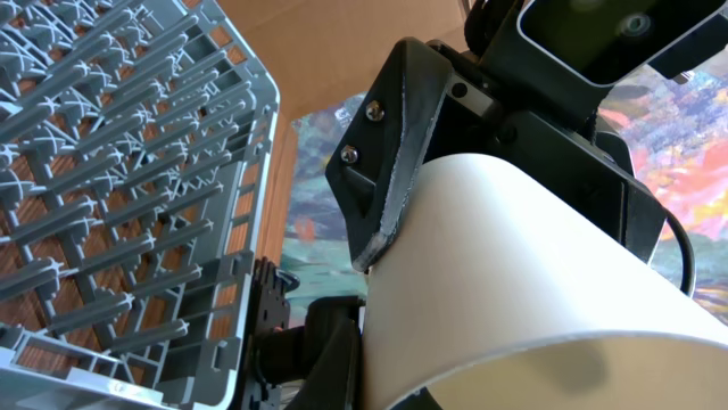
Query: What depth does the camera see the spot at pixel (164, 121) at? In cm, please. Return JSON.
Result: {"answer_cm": 45.5}
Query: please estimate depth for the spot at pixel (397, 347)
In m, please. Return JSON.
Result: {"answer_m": 0.063}
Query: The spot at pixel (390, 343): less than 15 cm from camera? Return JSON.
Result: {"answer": true}
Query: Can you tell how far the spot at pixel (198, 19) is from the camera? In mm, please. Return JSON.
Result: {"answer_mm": 504}
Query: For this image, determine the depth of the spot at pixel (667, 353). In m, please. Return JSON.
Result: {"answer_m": 0.077}
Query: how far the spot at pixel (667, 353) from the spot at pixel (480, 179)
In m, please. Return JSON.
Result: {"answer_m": 0.055}
